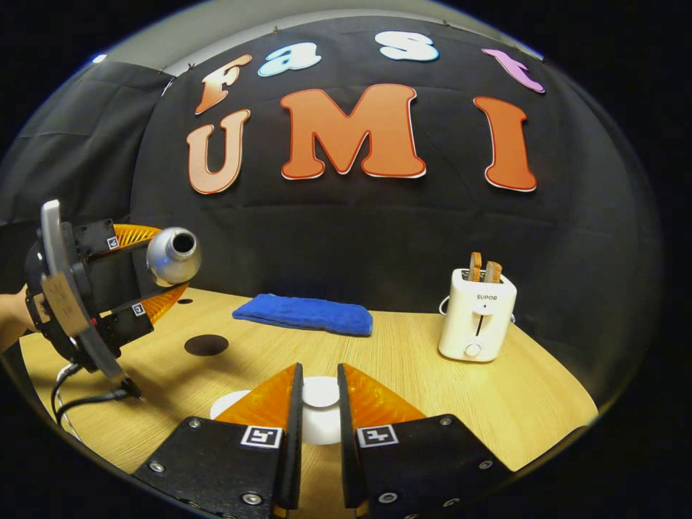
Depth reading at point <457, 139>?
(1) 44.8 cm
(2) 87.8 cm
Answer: (1)
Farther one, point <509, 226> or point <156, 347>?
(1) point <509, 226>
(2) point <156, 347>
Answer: (1)
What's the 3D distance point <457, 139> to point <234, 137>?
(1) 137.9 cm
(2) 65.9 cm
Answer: (2)
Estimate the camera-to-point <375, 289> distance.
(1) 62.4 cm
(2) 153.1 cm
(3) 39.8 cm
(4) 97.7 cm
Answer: (1)
